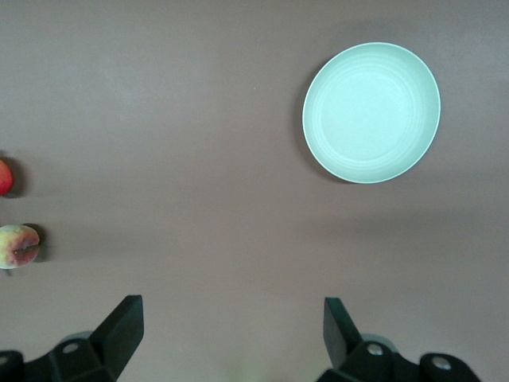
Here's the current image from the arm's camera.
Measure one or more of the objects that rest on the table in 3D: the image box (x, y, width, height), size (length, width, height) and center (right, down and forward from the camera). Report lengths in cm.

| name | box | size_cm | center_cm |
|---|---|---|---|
| light green plate | [303, 42, 138, 141] | [21.7, 21.4, 2.2] | [19.1, -12.5, 50.9] |

